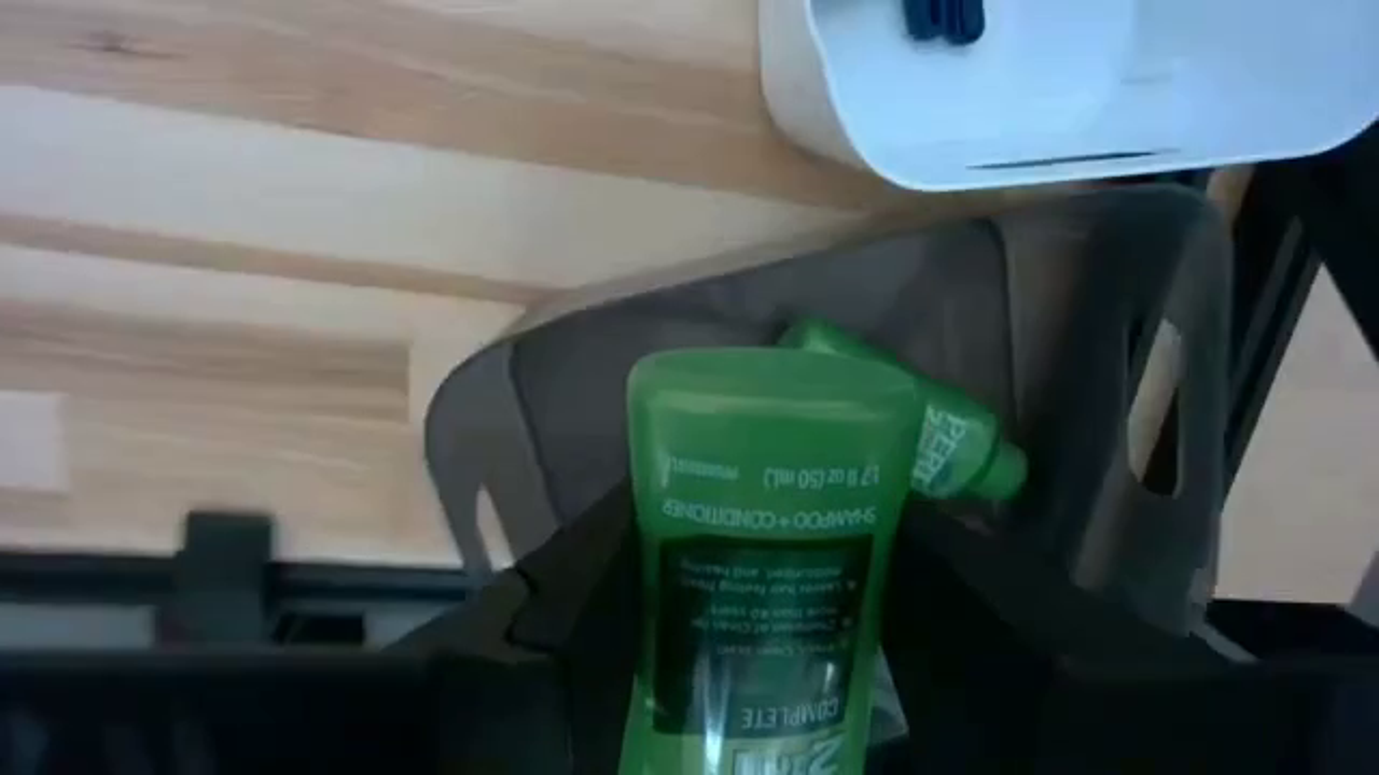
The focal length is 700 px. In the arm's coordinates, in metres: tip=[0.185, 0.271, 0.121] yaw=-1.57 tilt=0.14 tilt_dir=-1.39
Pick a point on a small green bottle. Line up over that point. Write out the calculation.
Small green bottle: pixel (765, 539)
Where the gripper would land: (759, 508)
Offset right in the image ~ -0.006 m
Offset up in the image ~ 0.012 m (as if seen from straight overhead; perspective puts the point's pixel below the landing spot)
Image right, in the arm's axes = (cos(yaw), sin(yaw)) = (cos(-1.57), sin(-1.57)) = (0.001, -1.000)
Image up, in the arm's axes = (-sin(yaw), cos(yaw)) = (1.000, 0.001)
Move = offset right * image right + offset up * image up = -0.006 * (0.001, -1.000) + 0.012 * (1.000, 0.001) = (0.012, 0.006) m
New position = tip + move = (0.185, 0.271) + (0.012, 0.006) = (0.197, 0.277) m
Length of the move = sqrt(0.012**2 + 0.006**2) = 0.013 m
Lined up already (within 0.02 m)? 0.013 < 0.02, so yes
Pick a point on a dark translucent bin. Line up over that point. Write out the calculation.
Dark translucent bin: pixel (1121, 431)
Where the gripper would land: (759, 508)
Offset right in the image ~ 0.159 m
Offset up in the image ~ -0.042 m (as if seen from straight overhead; perspective puts the point's pixel above the landing spot)
Image right, in the arm's axes = (cos(yaw), sin(yaw)) = (cos(-1.57), sin(-1.57)) = (0.001, -1.000)
Image up, in the arm's axes = (-sin(yaw), cos(yaw)) = (1.000, 0.001)
Move = offset right * image right + offset up * image up = 0.159 * (0.001, -1.000) + (-0.042) * (1.000, 0.001) = (-0.042, -0.159) m
New position = tip + move = (0.185, 0.271) + (-0.042, -0.159) = (0.143, 0.112) m
Length of the move = sqrt((-0.042)**2 + (-0.159)**2) = 0.164 m
Lined up already (within 0.02 m)? 0.164 >= 0.02, so no
